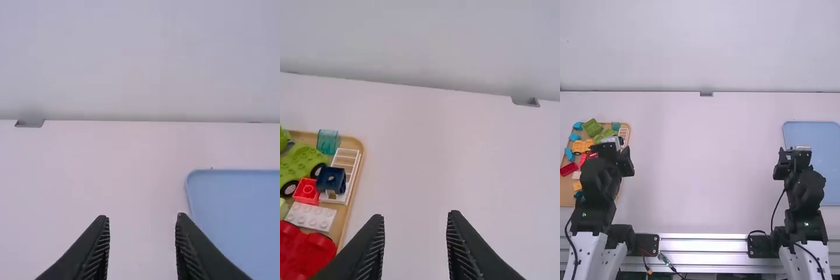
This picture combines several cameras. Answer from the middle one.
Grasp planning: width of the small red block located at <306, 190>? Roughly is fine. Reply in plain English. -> Looks like 3 centimetres.
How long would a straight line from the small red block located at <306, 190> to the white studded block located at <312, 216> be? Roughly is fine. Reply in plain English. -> approx 4 centimetres
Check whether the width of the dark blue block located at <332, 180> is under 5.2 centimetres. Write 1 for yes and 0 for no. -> 1
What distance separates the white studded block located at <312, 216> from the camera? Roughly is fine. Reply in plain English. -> It's roughly 31 centimetres from the lens.
